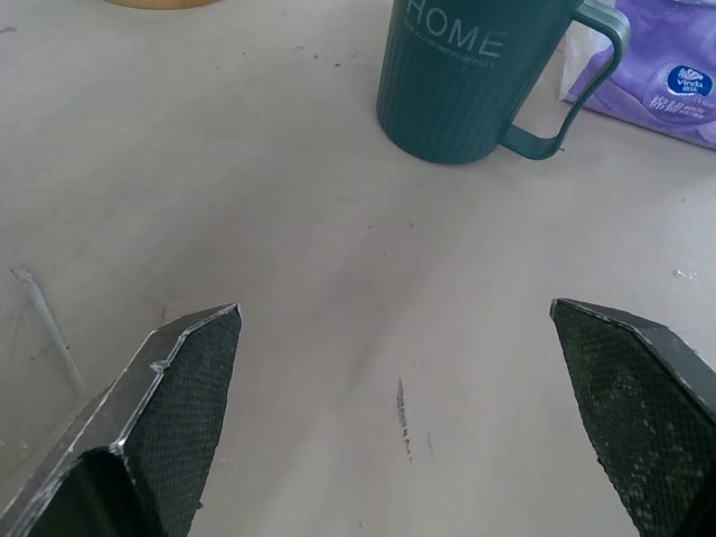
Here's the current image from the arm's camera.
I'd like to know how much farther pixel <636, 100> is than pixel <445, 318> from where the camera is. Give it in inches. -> About 2.9 inches
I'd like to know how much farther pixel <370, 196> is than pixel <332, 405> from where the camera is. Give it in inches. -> About 2.1 inches
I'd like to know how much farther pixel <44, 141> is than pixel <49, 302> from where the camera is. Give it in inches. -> About 1.5 inches
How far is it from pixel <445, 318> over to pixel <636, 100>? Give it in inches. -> About 7.6 inches
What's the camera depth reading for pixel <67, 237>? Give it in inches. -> About 7.3 inches
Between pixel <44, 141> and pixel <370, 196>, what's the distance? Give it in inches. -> About 6.3 inches
